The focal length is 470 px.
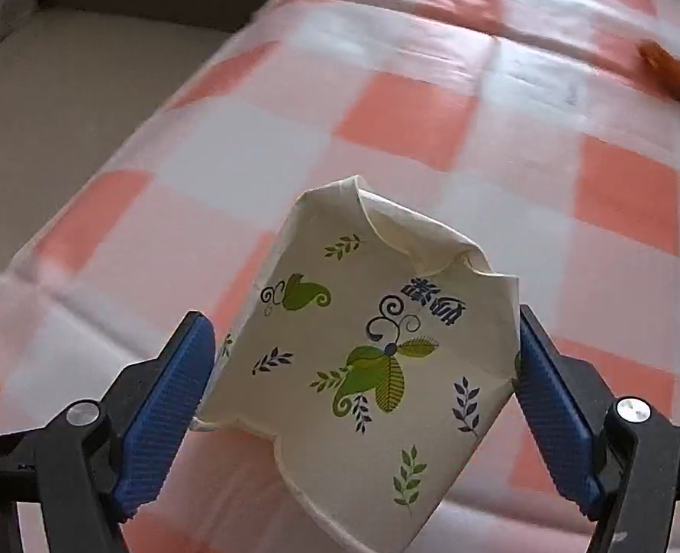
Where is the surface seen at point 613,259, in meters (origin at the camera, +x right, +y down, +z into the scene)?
(0.112, -0.003, 0.170)

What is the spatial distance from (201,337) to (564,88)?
225mm

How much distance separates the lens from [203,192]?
0.622ft

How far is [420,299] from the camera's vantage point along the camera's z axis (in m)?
0.103

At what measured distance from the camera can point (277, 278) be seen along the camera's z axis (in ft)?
0.358

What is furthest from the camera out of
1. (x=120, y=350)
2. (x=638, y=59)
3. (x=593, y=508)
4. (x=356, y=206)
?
(x=638, y=59)

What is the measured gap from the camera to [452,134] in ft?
0.673

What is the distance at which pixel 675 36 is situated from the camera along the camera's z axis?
248 mm

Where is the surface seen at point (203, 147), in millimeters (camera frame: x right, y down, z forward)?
(-63, -57, 202)

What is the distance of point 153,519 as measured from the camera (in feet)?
0.416

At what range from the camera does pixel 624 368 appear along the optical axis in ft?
0.482

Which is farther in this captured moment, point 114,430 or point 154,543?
point 154,543

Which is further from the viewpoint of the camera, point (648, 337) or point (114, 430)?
point (648, 337)

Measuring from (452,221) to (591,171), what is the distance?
0.078 m

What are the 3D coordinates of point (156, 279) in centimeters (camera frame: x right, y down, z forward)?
(-6.9, 0.3, 16.9)

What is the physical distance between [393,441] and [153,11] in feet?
2.967

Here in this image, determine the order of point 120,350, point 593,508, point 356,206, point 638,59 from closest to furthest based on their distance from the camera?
point 593,508, point 356,206, point 120,350, point 638,59

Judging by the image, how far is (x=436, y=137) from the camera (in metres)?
0.204

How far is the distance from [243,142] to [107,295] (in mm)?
91

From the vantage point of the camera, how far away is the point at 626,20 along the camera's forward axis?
25.5 centimetres

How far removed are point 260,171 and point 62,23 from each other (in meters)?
0.977

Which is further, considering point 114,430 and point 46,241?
point 46,241

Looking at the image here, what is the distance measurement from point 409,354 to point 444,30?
8.90 inches
